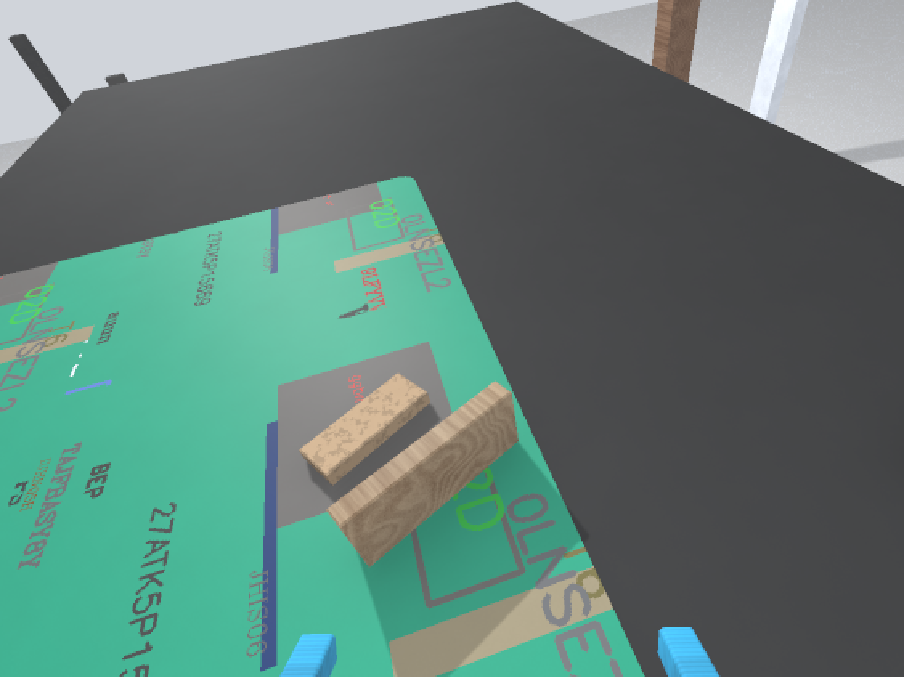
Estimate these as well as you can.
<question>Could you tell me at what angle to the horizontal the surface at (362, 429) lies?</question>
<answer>0°</answer>
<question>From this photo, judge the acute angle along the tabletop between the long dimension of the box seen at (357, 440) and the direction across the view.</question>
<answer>44°</answer>
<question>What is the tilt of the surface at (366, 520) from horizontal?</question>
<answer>90°</answer>
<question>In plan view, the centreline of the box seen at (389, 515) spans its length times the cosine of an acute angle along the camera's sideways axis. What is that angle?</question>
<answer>39°</answer>
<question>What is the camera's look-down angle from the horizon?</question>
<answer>41°</answer>
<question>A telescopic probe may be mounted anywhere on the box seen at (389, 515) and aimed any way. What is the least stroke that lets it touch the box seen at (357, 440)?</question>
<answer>0.036 m</answer>
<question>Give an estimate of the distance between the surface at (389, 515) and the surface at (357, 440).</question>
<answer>0.055 m</answer>
